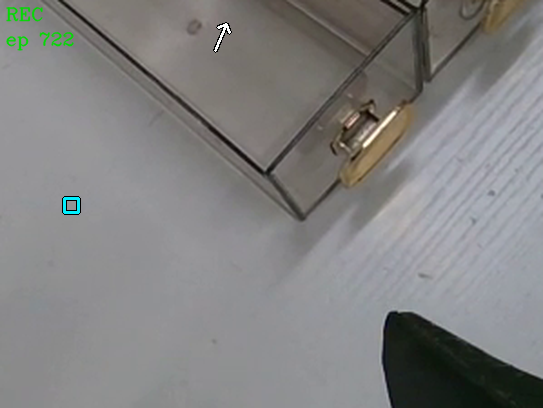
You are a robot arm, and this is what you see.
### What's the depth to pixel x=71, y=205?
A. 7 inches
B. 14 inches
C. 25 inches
B. 14 inches

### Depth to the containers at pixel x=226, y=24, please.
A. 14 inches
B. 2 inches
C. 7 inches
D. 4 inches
A. 14 inches

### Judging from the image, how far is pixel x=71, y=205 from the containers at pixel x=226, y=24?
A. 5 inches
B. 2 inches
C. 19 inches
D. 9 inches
A. 5 inches

